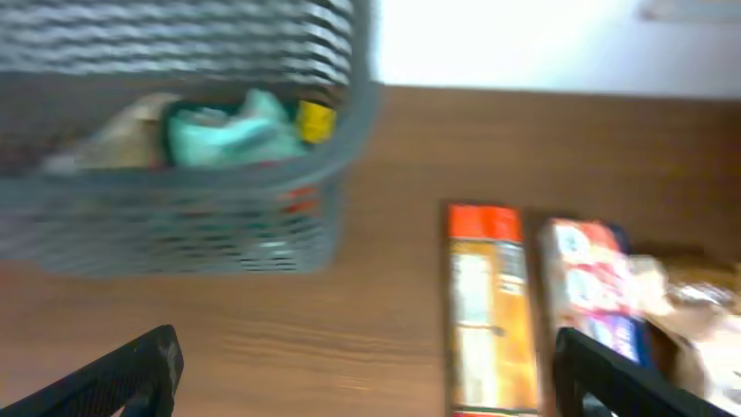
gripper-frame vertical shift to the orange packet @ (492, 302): 7.6in down
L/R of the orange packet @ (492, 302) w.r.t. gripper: Right
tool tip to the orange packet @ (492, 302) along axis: 10.1in
